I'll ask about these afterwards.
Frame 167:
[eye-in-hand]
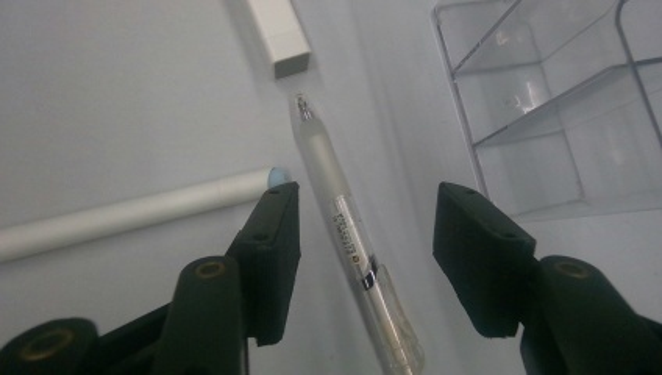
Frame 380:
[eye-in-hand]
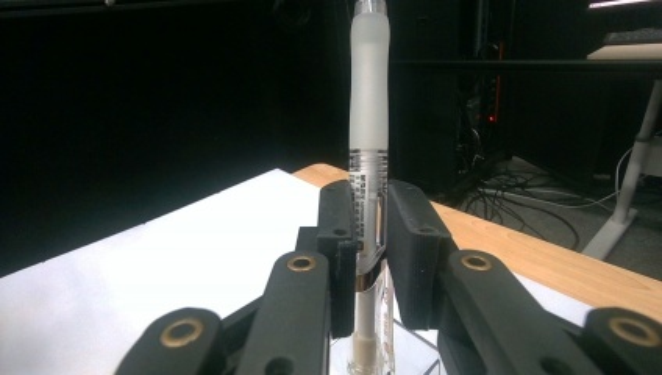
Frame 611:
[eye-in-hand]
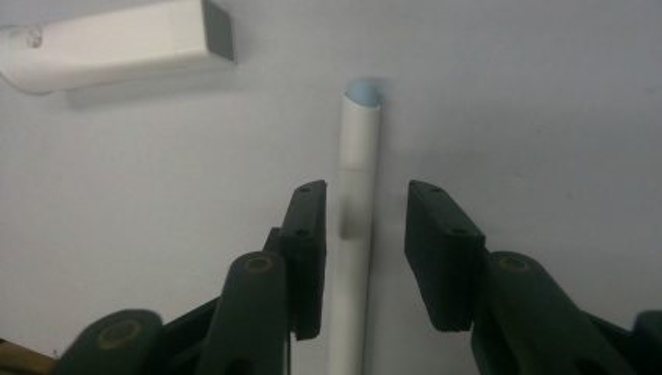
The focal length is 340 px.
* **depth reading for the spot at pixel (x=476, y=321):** 6.7 centimetres
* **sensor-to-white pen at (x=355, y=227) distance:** 11.5 centimetres
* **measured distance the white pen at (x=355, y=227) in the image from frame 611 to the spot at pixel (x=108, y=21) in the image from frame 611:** 10.8 centimetres
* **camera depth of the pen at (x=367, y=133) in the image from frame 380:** 8.7 centimetres
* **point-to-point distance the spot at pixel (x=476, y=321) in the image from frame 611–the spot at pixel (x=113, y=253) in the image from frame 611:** 15.7 centimetres
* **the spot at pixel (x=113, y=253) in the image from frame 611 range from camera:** 15.6 centimetres
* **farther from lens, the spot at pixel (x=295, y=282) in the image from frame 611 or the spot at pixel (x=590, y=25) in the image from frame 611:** The spot at pixel (x=590, y=25) in the image from frame 611
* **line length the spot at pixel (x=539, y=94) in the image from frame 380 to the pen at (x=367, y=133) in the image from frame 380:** 186.7 centimetres
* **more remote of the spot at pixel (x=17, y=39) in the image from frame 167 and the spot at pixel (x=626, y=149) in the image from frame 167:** The spot at pixel (x=626, y=149) in the image from frame 167
